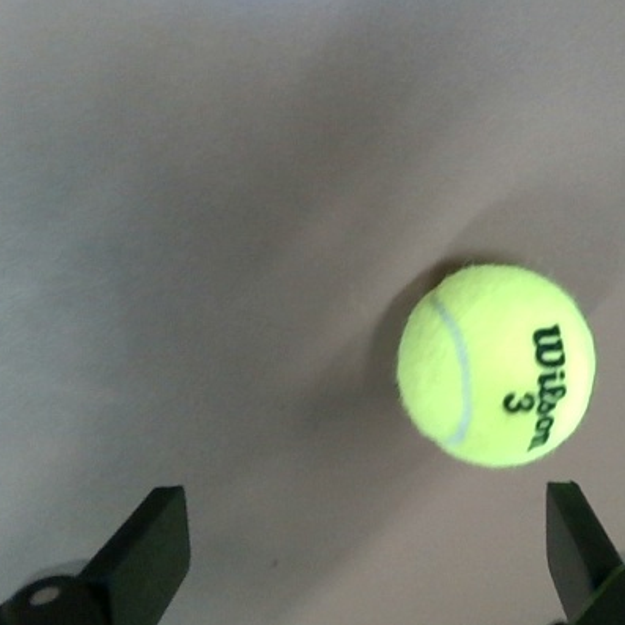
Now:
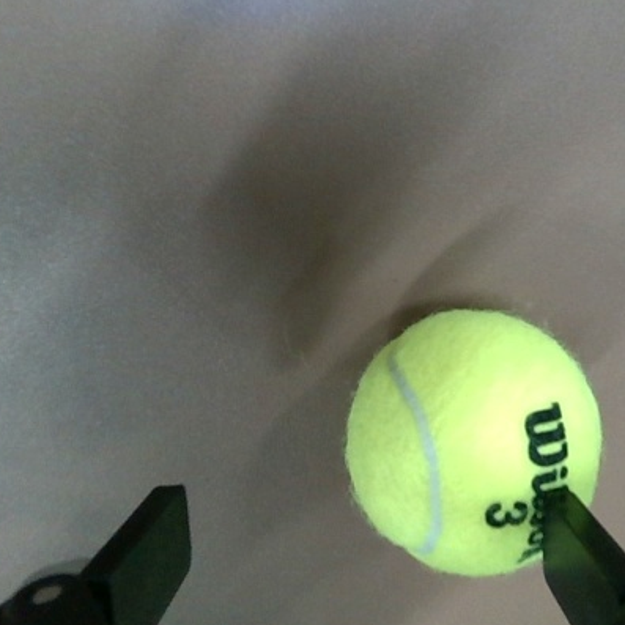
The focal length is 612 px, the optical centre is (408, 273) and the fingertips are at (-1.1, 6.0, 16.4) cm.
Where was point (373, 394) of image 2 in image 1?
[420, 321]
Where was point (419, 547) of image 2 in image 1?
[453, 434]
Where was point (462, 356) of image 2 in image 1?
[486, 290]
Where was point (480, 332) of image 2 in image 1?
[501, 275]
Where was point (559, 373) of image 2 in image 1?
[560, 305]
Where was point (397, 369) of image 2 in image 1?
[437, 301]
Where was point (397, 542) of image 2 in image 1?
[436, 436]
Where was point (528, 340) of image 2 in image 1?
[536, 281]
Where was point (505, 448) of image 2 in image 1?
[518, 353]
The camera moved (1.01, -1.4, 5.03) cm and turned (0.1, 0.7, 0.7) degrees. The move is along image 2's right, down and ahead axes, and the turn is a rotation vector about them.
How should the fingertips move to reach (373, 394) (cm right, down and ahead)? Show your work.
Same point in image 1: (420, 321)
Lens distortion: small
Without the rotation = (420, 321) rotated by (-0.1, -0.7, -0.7) degrees = (413, 322)
Disparity in y = 322 - 394 = -72 px
Pixels from centre = 322 - 273 = 49 px
Depth = (focal length * move down - pixels from centre * move ahead) / disparity = (612 * (-1.4) - 49 * 5.03) / (-72) = (-856.8 - 246.47) / (-72) = -1103.27 / (-72) = 15.3 cm
Right of the camera = (x - centre x) * depth / focal length = (373 - 408) * 15.3 / 612 = -0.9 cm
Down from the camera = (y - centre y) * depth / focal length = (394 - 273) * 15.3 / 612 = 3.0 cm
Offset = (right, down, depth) - fingertips = (-0.9, 3.0, 15.3) - (-1.1, 6.0, 16.4) = (0.2, -3.0, -1.1) cm
Between the fingers? no
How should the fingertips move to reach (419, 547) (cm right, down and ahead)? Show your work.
Same point in image 1: (453, 434)
Lens distortion: small
Without the rotation = (453, 434) rotated by (-0.1, -0.7, -0.7) degrees = (447, 434)
Disparity in y = 434 - 547 = -113 px
Pixels from centre = 434 - 273 = 161 px
Depth = (focal length * move down - pixels from centre * move ahead) / disparity = (612 * (-1.4) - 161 * 5.03) / (-113) = (-856.8 - 809.83) / (-113) = -1666.63 / (-113) = 14.7 cm
Right of the camera = (x - centre x) * depth / focal length = (419 - 408) * 14.7 / 612 = 0.3 cm
Down from the camera = (y - centre y) * depth / focal length = (547 - 273) * 14.7 / 612 = 6.6 cm
Offset = (right, down, depth) - fingertips = (0.3, 6.6, 14.7) - (-1.1, 6.0, 16.4) = (1.4, 0.6, -1.7) cm
Between the fingers? yes
